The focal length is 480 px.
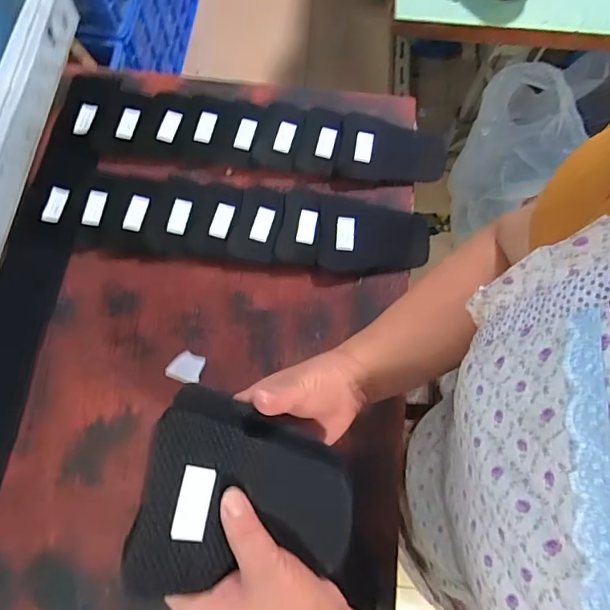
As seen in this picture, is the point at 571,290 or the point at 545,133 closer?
the point at 571,290

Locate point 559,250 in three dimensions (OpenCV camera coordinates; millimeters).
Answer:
(144, -31, 269)

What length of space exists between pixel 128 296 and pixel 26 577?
30.3 centimetres

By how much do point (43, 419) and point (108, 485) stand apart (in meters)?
0.105

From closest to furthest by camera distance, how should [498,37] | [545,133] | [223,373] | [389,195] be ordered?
[223,373] < [389,195] < [498,37] < [545,133]

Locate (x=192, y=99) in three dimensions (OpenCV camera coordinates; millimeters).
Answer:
(-152, -278, 642)

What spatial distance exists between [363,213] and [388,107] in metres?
0.167

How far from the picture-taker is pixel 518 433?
286 mm

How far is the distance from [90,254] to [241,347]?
0.219m

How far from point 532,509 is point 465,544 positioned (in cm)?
8.2

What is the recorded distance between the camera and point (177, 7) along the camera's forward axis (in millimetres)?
1561

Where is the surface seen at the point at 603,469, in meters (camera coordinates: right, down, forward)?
(0.147, 0.081, 0.235)

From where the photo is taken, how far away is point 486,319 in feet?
1.160

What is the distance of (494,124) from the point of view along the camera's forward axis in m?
1.115

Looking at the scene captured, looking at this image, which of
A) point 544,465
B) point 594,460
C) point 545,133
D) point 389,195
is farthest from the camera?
point 545,133

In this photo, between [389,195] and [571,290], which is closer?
[571,290]

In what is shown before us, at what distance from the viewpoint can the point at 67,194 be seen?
0.599m

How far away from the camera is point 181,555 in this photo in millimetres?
290

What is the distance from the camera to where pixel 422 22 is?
31.91 inches

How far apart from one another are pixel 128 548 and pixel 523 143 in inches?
43.96

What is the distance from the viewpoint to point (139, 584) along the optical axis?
278mm

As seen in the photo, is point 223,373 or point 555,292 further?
point 223,373

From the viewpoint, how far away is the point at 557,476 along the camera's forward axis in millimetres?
257
